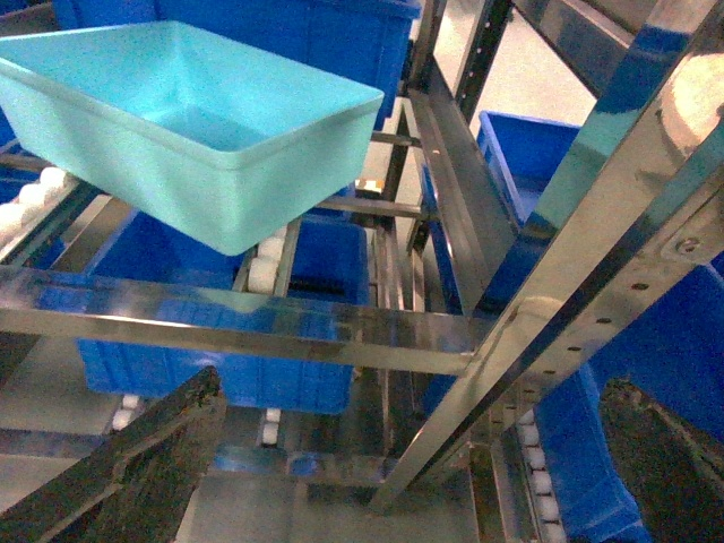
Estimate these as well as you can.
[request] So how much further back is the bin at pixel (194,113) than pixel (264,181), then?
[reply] About 228 millimetres.
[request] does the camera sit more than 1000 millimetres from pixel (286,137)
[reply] Nope.
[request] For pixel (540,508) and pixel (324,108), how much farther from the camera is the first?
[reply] About 156 millimetres.
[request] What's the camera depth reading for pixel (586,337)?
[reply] About 407 millimetres.
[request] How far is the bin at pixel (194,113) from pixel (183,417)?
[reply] About 650 millimetres.
